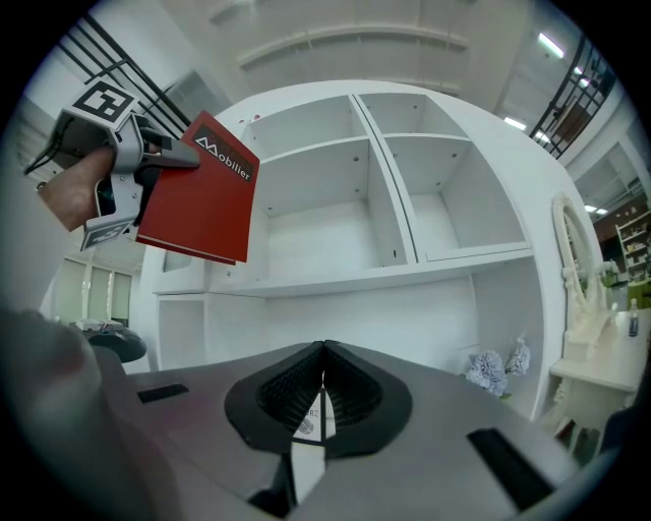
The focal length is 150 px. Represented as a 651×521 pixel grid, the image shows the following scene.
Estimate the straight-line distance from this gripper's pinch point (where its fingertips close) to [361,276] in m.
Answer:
0.135

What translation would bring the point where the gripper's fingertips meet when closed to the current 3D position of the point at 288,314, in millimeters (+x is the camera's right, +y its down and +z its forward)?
(-115, 114, 370)

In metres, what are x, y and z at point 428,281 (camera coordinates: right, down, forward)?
(0.285, 0.049, 0.378)

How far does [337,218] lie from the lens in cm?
52.5

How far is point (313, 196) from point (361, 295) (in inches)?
13.97

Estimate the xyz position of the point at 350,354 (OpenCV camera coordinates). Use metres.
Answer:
(0.015, 0.055, 0.084)

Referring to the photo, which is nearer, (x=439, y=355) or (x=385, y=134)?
(x=385, y=134)

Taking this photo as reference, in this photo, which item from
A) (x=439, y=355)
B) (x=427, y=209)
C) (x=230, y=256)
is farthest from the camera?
(x=427, y=209)

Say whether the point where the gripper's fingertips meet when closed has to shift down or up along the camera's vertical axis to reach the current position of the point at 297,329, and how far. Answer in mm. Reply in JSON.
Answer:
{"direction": "down", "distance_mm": 155}

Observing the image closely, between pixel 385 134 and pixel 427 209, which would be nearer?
pixel 385 134

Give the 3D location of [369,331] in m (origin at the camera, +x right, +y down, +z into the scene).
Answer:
(0.128, 0.197, 0.417)

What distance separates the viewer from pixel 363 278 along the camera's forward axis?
22.3 cm

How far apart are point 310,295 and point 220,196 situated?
14.21 inches

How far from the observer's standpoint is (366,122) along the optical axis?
30.9cm

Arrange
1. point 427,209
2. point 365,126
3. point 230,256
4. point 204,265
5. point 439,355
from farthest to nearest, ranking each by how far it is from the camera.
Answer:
point 427,209 > point 439,355 > point 365,126 > point 204,265 > point 230,256

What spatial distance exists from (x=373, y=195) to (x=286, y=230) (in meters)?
0.332

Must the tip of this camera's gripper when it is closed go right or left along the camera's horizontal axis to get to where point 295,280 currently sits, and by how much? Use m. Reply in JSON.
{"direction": "left", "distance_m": 0.042}

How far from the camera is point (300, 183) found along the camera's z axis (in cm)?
42.5

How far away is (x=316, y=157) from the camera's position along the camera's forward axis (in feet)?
1.112

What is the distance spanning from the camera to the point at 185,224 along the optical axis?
159 mm

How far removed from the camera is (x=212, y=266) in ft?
0.966

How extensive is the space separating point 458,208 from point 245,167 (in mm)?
600

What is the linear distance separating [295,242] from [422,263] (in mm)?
422

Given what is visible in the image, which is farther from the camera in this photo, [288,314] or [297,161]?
[288,314]

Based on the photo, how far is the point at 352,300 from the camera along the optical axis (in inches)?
17.63

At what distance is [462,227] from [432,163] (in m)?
0.218

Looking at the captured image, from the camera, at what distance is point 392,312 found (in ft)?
1.366
